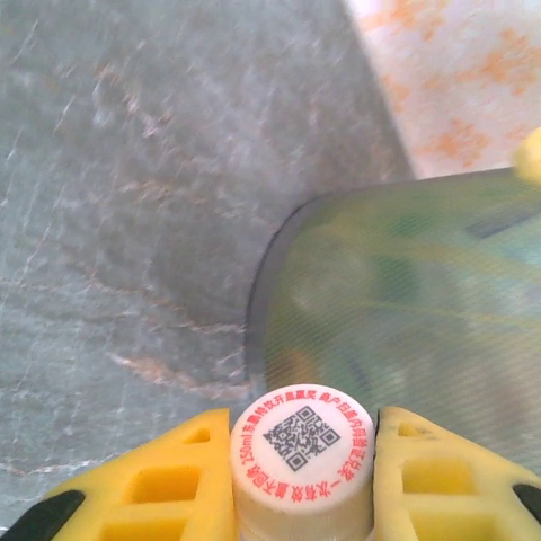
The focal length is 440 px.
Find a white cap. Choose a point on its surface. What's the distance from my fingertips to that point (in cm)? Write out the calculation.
Where the fingertips would meet: at (311, 435), depth ~ 9.4 cm
White cap: at (302, 442), depth ~ 7.6 cm
Ahead = object depth - fingertip depth = 7.6 - 9.4 = -1.8 cm
Right of the fingertips ~ -0.2 cm
Down from the fingertips ~ -0.5 cm
Distance = sqrt(ahead**2 + right**2 + down**2) = sqrt((-1.8)**2 + (-0.2)**2 + (-0.5)**2) = 1.9 cm
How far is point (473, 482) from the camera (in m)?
0.064
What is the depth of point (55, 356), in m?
0.193
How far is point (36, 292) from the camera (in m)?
0.186
